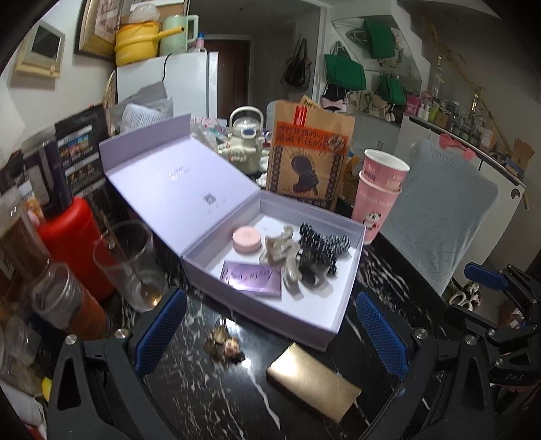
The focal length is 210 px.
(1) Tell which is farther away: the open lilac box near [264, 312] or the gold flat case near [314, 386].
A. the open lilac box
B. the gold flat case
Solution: A
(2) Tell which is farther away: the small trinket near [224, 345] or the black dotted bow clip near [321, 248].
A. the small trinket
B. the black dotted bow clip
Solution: B
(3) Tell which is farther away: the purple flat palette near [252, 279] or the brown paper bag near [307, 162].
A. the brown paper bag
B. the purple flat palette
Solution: A
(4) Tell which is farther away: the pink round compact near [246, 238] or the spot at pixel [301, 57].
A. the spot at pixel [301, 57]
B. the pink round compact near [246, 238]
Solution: A
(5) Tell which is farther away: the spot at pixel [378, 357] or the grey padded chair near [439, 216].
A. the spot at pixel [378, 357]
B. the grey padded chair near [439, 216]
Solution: B
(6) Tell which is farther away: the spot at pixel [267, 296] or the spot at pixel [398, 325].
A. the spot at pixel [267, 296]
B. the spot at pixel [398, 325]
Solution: A
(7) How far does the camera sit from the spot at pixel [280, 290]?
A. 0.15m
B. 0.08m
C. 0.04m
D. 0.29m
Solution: D
